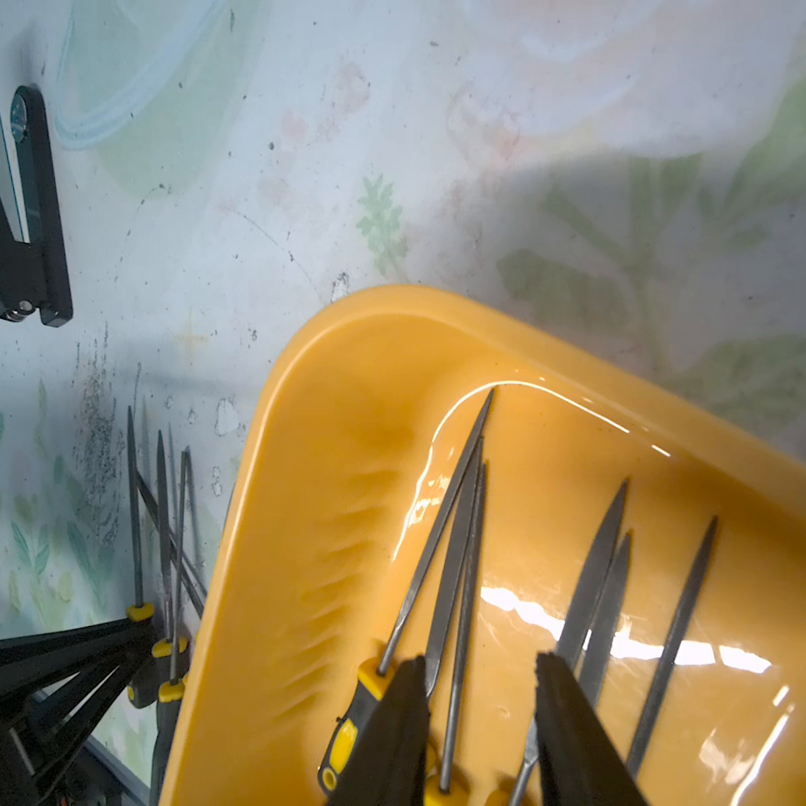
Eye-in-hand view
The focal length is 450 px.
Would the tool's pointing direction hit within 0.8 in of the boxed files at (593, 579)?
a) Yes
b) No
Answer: b)
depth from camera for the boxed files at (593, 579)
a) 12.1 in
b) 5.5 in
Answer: b)
